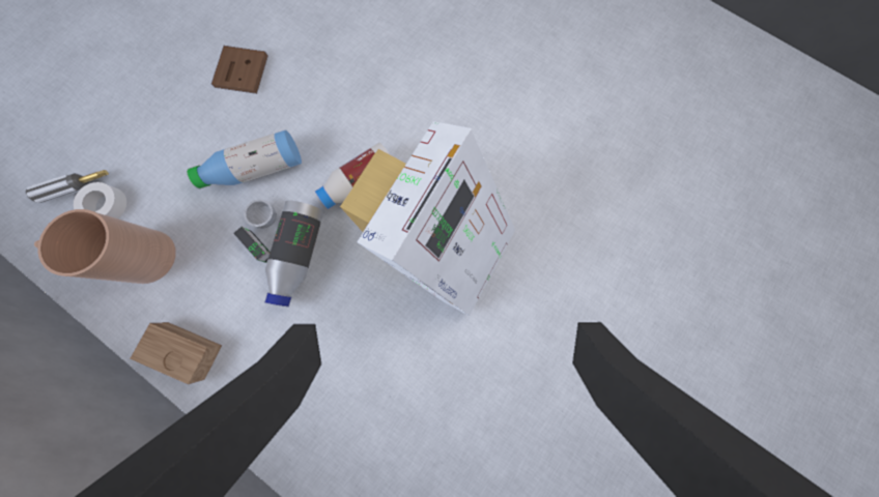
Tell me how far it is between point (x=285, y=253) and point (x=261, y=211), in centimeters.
10.5
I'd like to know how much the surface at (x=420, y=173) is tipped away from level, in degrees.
27
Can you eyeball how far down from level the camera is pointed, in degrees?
79
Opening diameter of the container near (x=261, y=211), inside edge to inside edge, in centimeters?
3.4
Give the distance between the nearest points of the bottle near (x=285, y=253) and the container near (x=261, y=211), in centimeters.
2.0
